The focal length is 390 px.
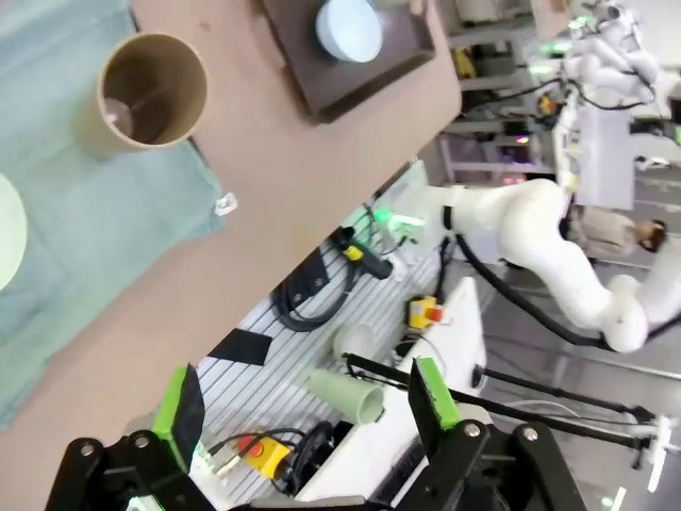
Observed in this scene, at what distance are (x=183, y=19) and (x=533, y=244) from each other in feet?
2.219

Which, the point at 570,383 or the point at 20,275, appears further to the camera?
the point at 570,383

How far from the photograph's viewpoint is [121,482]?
8.2 cm

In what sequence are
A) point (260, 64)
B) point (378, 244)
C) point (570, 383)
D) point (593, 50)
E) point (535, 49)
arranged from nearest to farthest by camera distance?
point (260, 64) < point (378, 244) < point (593, 50) < point (535, 49) < point (570, 383)

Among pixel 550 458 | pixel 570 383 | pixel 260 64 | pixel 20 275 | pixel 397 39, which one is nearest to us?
pixel 550 458

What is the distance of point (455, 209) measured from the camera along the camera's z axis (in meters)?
0.826

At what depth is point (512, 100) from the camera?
2013 mm

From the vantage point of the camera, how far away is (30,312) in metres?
0.305

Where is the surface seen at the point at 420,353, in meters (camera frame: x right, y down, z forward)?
(0.250, 0.255, 1.054)

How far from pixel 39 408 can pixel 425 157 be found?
2447 millimetres

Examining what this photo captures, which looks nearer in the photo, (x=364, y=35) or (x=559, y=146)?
(x=364, y=35)

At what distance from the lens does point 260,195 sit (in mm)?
505

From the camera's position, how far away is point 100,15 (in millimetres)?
290

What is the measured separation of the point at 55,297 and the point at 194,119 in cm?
23.7

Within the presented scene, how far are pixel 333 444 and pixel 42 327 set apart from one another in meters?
0.753

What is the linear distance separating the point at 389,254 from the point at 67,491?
0.912 m

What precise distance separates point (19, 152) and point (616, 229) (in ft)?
9.175

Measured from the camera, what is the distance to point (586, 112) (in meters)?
1.845

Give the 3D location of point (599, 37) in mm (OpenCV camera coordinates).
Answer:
(1464, -1237, 1485)

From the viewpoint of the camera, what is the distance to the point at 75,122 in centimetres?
31.6

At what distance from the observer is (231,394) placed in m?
0.685

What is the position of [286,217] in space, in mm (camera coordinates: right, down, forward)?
(-65, -65, 544)

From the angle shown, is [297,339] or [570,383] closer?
[297,339]
